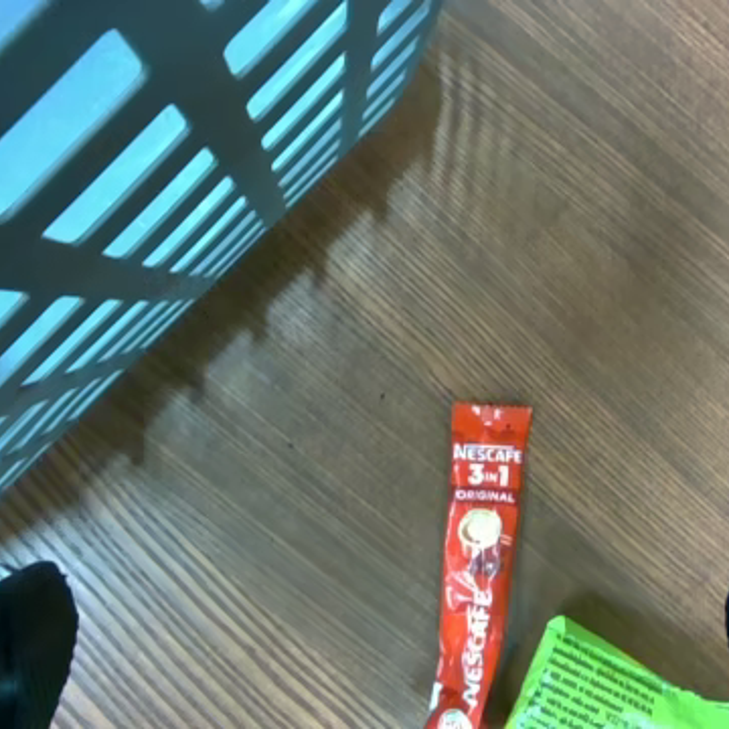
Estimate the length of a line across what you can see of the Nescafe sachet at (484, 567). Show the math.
True size ≈ 3.0 cm
Edge pixels: (441, 564), (512, 570)
Size in the image = √((512 - 441)² + (570 - 564)²) = 71 px
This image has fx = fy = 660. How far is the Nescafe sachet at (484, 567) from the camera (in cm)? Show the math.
Depth = focal length · true size / size in the image = 660 · 3.0 / 71 = 27.9 cm
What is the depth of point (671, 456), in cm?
29.6
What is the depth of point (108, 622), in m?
0.285
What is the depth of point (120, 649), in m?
0.285
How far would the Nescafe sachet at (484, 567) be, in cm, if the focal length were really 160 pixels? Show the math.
Depth = focal length · true size / size in the image = 160 · 3.0 / 71 = 6.8 cm
